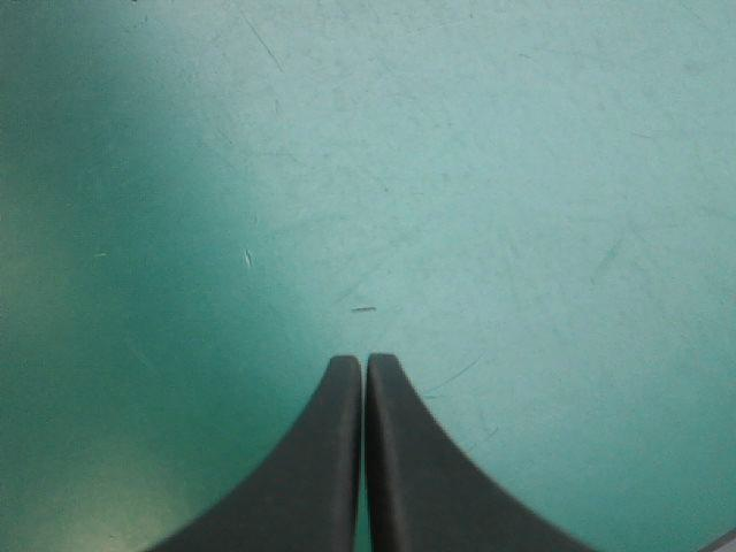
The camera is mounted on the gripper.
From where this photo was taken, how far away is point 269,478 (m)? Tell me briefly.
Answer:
The camera is separated from point 269,478 by 0.07 meters.
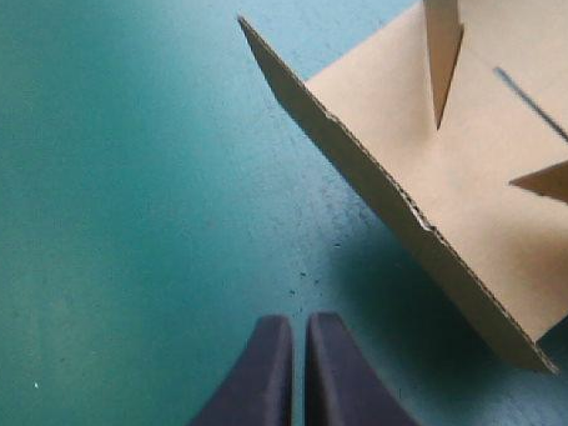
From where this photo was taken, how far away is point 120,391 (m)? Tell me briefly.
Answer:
The camera is separated from point 120,391 by 0.38 meters.
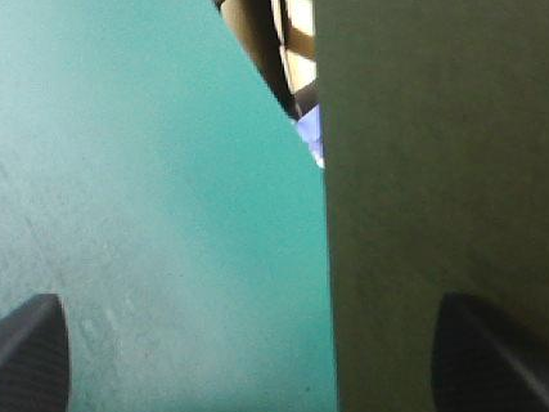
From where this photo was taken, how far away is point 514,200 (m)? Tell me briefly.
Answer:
The camera is separated from point 514,200 by 0.11 meters.
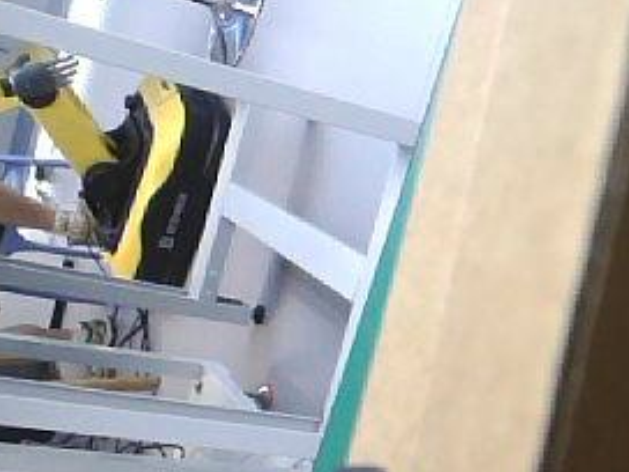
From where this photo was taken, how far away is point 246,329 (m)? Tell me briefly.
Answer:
The camera is separated from point 246,329 by 2.28 meters.
